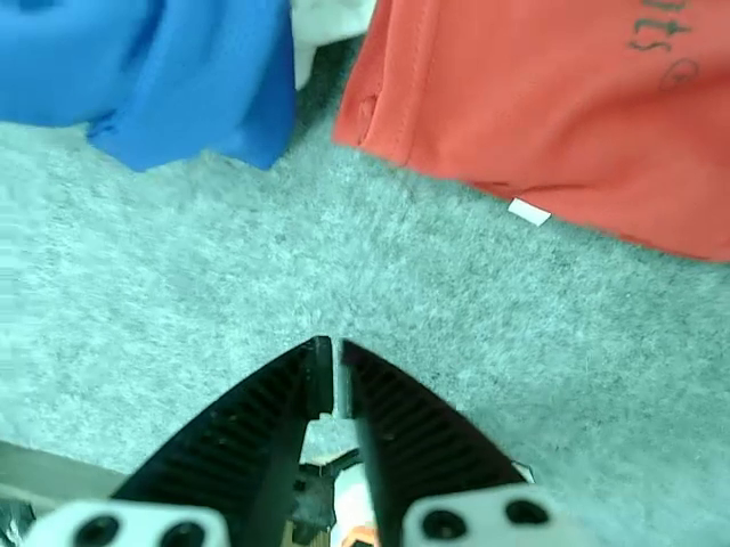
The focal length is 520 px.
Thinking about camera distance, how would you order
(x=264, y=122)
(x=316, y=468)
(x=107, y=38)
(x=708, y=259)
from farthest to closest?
(x=316, y=468) → (x=708, y=259) → (x=264, y=122) → (x=107, y=38)

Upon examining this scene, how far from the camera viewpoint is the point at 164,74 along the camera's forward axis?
0.379 feet

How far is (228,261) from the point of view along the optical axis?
217mm

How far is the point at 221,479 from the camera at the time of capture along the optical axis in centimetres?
8.5

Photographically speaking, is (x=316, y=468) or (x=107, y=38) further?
(x=316, y=468)

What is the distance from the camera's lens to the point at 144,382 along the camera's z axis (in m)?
0.246

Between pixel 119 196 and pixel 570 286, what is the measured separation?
189mm

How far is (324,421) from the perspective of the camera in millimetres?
254

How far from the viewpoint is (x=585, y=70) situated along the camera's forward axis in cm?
16.2

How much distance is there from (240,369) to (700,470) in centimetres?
24.4

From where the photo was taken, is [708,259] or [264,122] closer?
[264,122]

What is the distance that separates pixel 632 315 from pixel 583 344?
0.079 feet

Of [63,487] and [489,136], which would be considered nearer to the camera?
[489,136]

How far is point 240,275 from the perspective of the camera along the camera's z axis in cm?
22.0

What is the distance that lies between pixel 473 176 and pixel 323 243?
0.221 feet

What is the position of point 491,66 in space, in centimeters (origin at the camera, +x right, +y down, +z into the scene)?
(4.4, -6.3, 16.4)

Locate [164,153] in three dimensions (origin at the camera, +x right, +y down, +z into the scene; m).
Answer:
(-0.050, -0.031, 0.141)

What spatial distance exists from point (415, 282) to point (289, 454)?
0.126 metres

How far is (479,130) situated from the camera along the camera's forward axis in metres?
0.170

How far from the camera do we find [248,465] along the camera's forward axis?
0.288 ft

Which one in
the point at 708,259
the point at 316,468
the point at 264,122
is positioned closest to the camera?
the point at 264,122

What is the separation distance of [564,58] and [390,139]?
5.8 cm

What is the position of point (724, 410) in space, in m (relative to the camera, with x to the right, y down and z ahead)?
(0.184, 0.070, 0.255)
